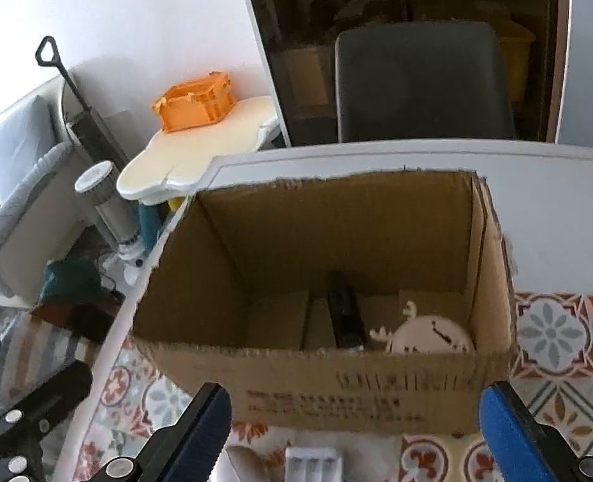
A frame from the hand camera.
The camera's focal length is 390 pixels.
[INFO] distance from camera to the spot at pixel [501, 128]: 76.5 cm.
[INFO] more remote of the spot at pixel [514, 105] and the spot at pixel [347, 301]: The spot at pixel [514, 105].
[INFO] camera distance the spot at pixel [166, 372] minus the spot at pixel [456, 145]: -29.6 cm.
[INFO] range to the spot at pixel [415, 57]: 76.6 cm.
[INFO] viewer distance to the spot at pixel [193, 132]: 146.0 cm.
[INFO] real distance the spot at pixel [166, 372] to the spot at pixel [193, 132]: 134.7 cm.
